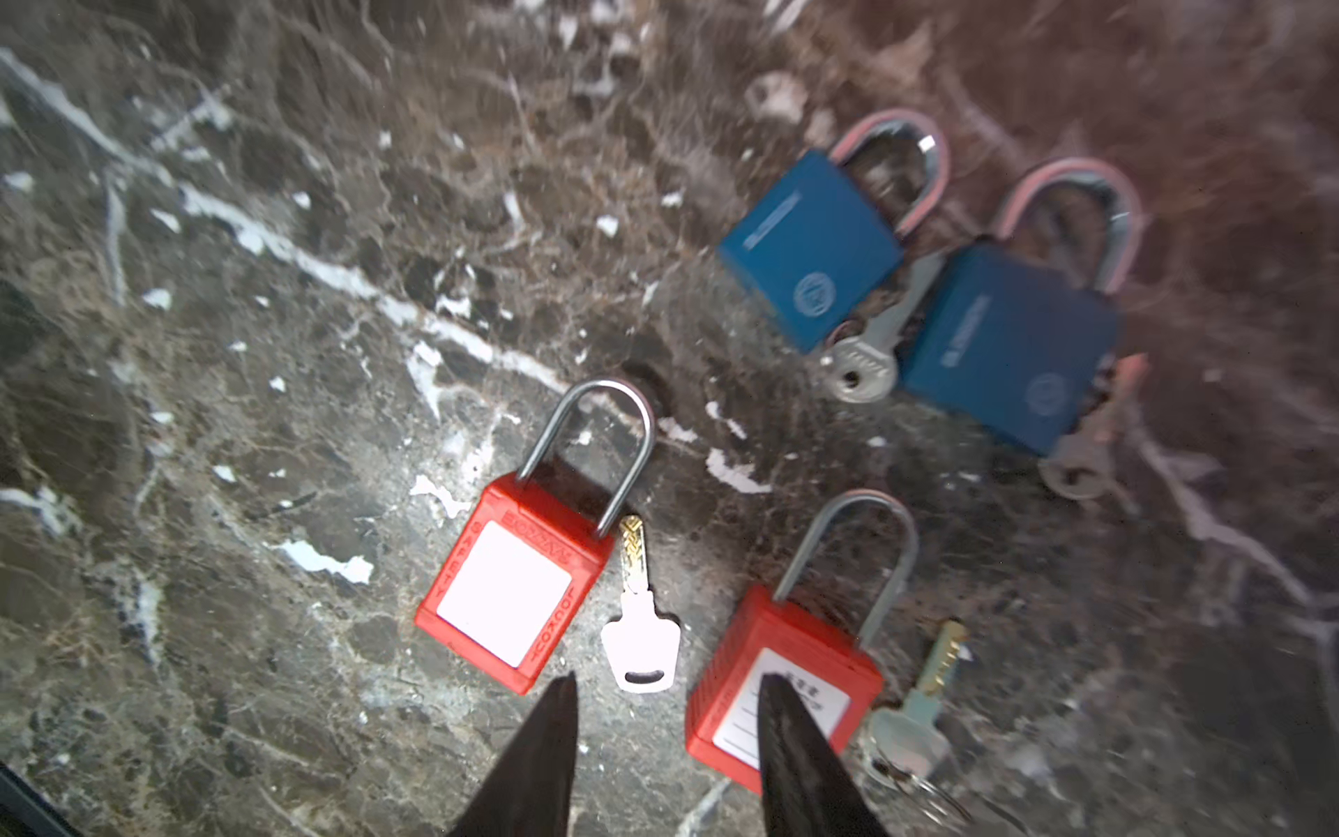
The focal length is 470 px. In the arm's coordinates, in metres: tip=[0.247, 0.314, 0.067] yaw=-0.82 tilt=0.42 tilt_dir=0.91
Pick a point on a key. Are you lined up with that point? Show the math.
Key: pixel (639, 637)
Spot straight below the gripper: (671, 591)
Gap right in the picture ≈ -0.010 m
Gap up in the picture ≈ -0.014 m
Picture right, in the arm's axes = (cos(yaw), sin(yaw)) = (cos(-0.82), sin(-0.82)) = (0.682, -0.731)
Picture up, in the arm's axes = (-sin(yaw), cos(yaw)) = (0.731, 0.682)
Move = gap right · picture right + gap up · picture up = -0.010 · (0.682, -0.731) + (-0.014) · (0.731, 0.682) = (-0.017, -0.002) m
Target = tip + move = (0.247, 0.314) + (-0.017, -0.002) = (0.230, 0.312) m
Length of the move = √((-0.017)² + (-0.002)²) = 0.017 m
Lined up (within 0.02 m)? 0.017 < 0.02, so yes
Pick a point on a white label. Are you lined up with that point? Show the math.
White label: pixel (504, 594)
Spot straight below the gripper: (671, 591)
Gap right in the picture ≈ -0.045 m
Gap up in the picture ≈ 0.006 m
Picture right, in the arm's axes = (cos(yaw), sin(yaw)) = (cos(-0.82), sin(-0.82)) = (0.682, -0.731)
Picture up, in the arm's axes = (-sin(yaw), cos(yaw)) = (0.731, 0.682)
Move = gap right · picture right + gap up · picture up = -0.045 · (0.682, -0.731) + 0.006 · (0.731, 0.682) = (-0.026, 0.037) m
Target = tip + move = (0.247, 0.314) + (-0.026, 0.037) = (0.221, 0.351) m
Length of the move = √((-0.026)² + 0.037²) = 0.045 m
Lined up (within 0.02 m)? 0.045 ≥ 0.02, so no
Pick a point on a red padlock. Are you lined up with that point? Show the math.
Red padlock: pixel (527, 559)
Spot straight below the gripper: (671, 591)
Gap right in the picture ≈ -0.038 m
Gap up in the picture ≈ 0.016 m
Picture right, in the arm's axes = (cos(yaw), sin(yaw)) = (cos(-0.82), sin(-0.82)) = (0.682, -0.731)
Picture up, in the arm's axes = (-sin(yaw), cos(yaw)) = (0.731, 0.682)
Move = gap right · picture right + gap up · picture up = -0.038 · (0.682, -0.731) + 0.016 · (0.731, 0.682) = (-0.014, 0.039) m
Target = tip + move = (0.247, 0.314) + (-0.014, 0.039) = (0.233, 0.353) m
Length of the move = √((-0.014)² + 0.039²) = 0.041 m
Lined up (within 0.02 m)? 0.041 ≥ 0.02, so no
